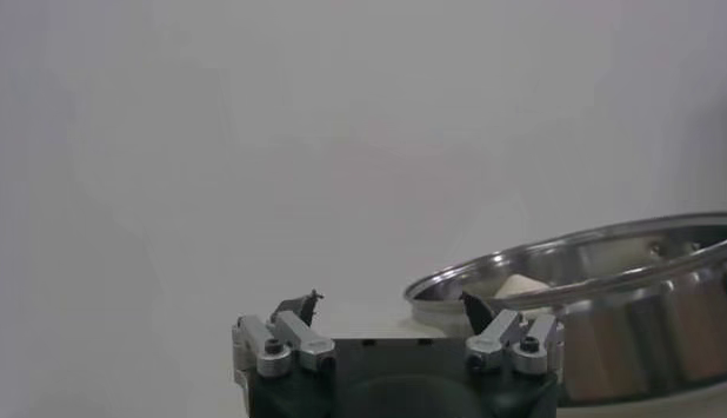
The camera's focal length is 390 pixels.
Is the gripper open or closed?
It is open.
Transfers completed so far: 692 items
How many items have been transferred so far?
So far, 692 items have been transferred.
What depth does the camera see the spot at pixel x=492, y=276 at, in millimetres?
about 464 millimetres
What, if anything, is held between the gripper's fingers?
Nothing is held between the gripper's fingers.
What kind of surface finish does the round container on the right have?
It has a smooth, shiny metallic finish that shows reflections.
